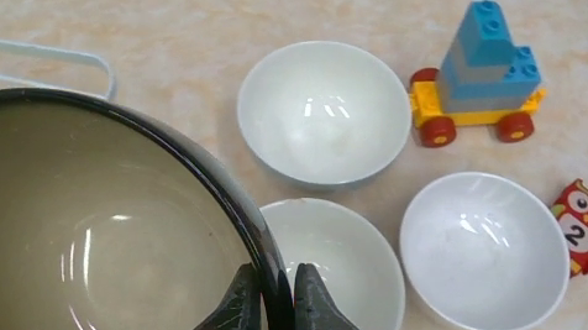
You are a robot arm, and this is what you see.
Q: Would lifting the bowl @ column 483, row 250 straight up in the picture leave it on the left side of the image?
A: No.
Q: If this picture were rotated 90 degrees clockwise, which of the toy or the block @ column 483, row 36 would be further left?
A: The toy.
Q: Does the bowl @ column 483, row 250 appear somewhere other than right of the photo's centre?
A: No.
